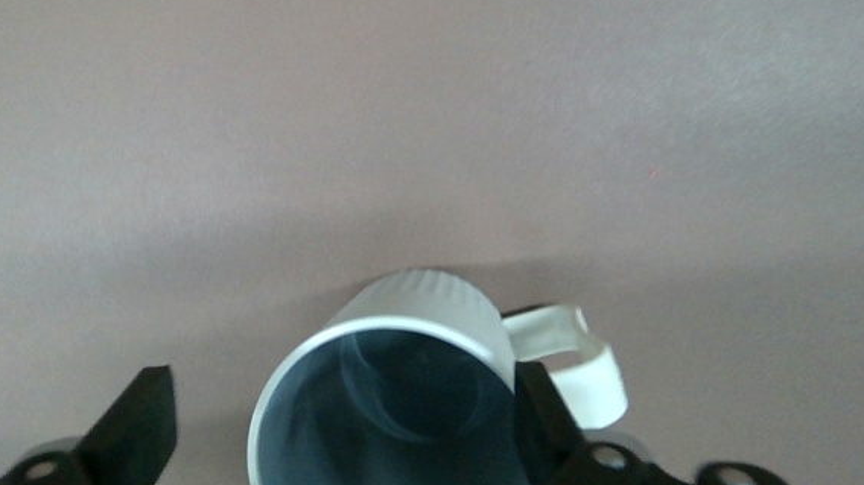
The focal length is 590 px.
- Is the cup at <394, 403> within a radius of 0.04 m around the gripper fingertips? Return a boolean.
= False
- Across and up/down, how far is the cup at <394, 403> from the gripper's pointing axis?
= Right 0.016 m, down 0.044 m
